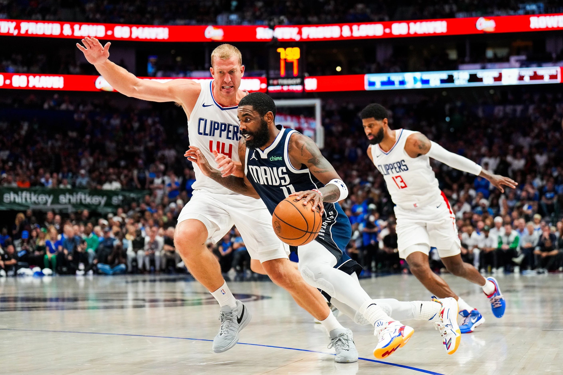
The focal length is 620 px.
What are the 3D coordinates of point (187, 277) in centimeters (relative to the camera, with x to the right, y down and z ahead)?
(-214, 205, 1409)

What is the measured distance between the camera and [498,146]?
21391 mm

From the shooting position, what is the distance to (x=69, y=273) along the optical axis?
15.6 meters

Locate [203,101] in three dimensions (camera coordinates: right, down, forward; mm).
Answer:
(-641, -707, 5117)

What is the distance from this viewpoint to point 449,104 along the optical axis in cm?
2584

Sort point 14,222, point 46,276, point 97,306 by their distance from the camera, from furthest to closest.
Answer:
point 14,222 → point 46,276 → point 97,306

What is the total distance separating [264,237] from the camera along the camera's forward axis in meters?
4.90

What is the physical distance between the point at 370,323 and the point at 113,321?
3483 millimetres

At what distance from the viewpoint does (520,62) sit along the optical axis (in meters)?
22.2

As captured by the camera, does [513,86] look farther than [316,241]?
Yes

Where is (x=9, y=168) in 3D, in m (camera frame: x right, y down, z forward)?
(-9.49, -0.66, 21.62)

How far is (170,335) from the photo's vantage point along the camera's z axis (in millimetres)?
5656

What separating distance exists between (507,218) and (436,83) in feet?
30.3

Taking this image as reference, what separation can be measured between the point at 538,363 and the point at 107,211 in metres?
16.3

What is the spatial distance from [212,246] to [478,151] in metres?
11.2

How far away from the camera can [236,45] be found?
26.6m

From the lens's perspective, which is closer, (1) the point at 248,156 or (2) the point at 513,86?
(1) the point at 248,156

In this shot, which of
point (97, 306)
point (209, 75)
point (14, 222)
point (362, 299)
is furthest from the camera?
point (209, 75)

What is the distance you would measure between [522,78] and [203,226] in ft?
63.3

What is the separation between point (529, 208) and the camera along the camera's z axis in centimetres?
1548

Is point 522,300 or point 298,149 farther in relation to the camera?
point 522,300

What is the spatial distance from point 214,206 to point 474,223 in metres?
11.7

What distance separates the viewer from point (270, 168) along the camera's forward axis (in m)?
4.46
